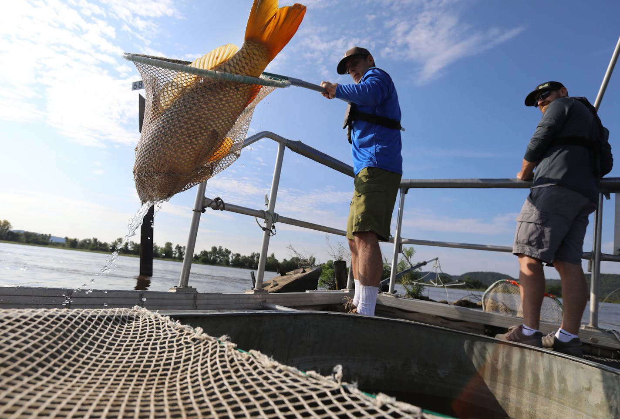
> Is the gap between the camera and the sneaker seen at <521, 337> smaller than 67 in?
No.
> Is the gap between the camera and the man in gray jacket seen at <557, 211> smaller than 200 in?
Yes.
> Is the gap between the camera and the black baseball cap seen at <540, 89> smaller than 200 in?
Yes.
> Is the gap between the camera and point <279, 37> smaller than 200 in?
Yes.
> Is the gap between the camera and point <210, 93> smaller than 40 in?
No.
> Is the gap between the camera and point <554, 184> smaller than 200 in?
Yes.
